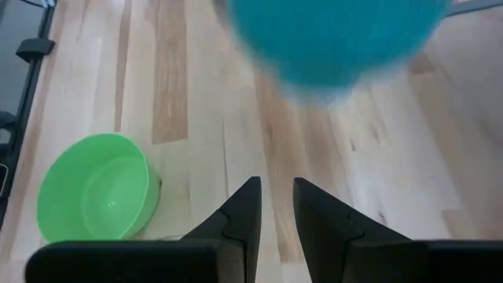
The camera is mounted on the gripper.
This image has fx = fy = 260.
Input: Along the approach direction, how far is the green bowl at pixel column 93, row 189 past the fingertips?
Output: roughly 0.158 meters
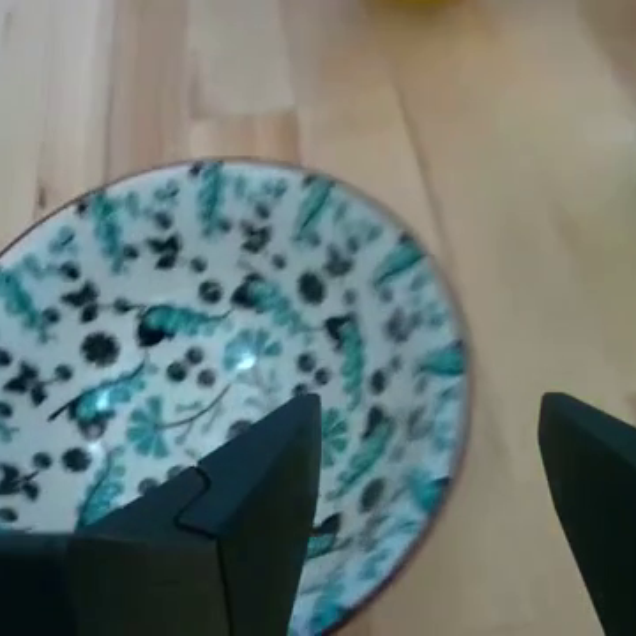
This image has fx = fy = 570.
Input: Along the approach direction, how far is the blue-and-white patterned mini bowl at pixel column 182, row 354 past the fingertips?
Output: roughly 0.060 meters
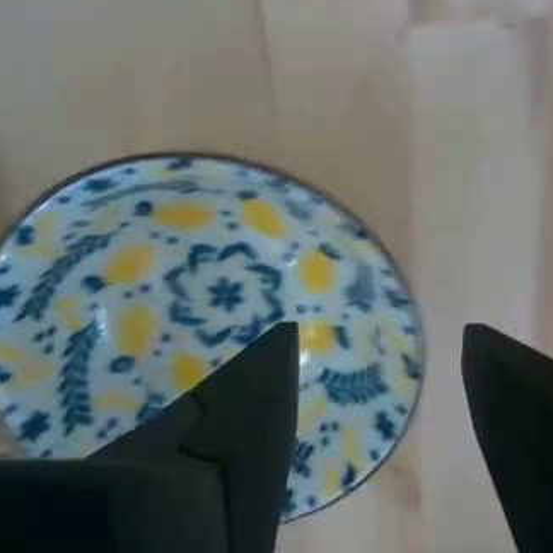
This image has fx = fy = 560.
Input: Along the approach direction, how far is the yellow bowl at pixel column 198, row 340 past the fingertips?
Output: roughly 0.073 meters
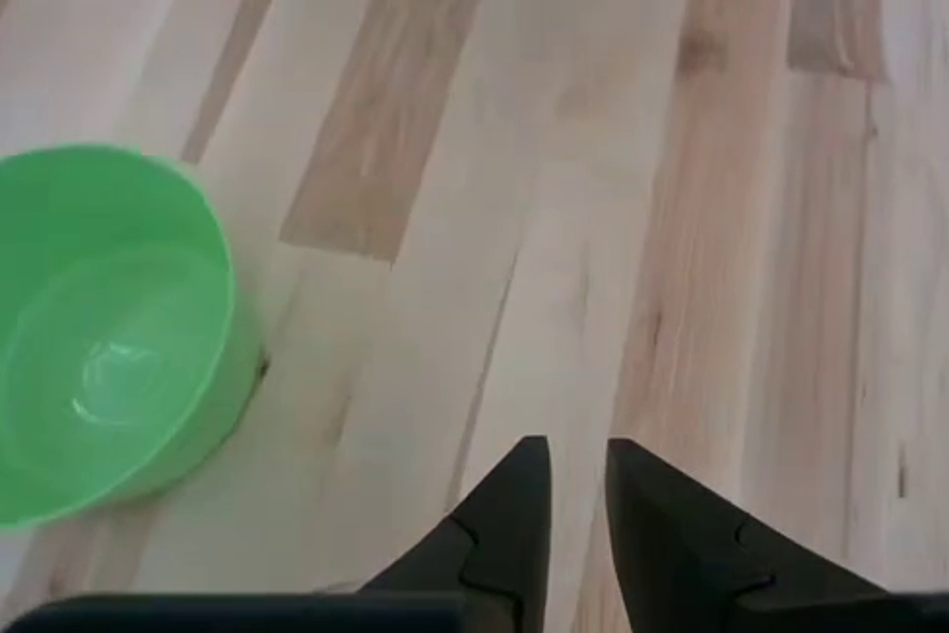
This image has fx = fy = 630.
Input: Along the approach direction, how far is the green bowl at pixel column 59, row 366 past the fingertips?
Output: roughly 0.108 meters
